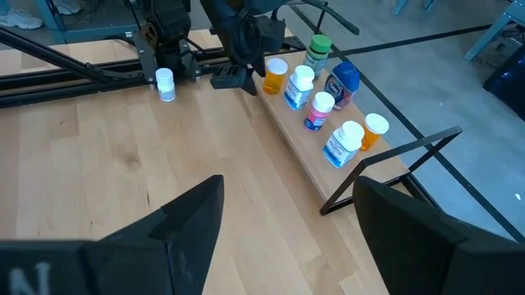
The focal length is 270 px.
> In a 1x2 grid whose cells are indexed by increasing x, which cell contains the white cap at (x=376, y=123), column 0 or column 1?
column 1
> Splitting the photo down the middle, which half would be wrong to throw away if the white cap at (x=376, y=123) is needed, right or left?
right
